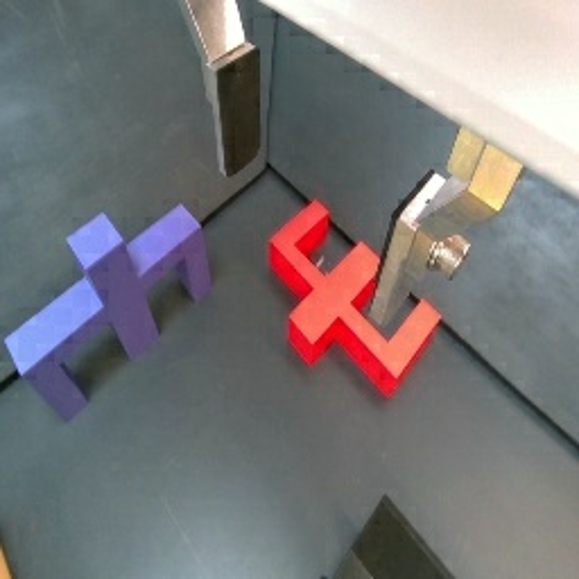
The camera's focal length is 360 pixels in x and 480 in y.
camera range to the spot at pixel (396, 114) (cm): 36
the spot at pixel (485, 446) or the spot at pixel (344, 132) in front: spot at pixel (485, 446)
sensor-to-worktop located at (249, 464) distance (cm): 28
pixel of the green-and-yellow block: Not in this picture
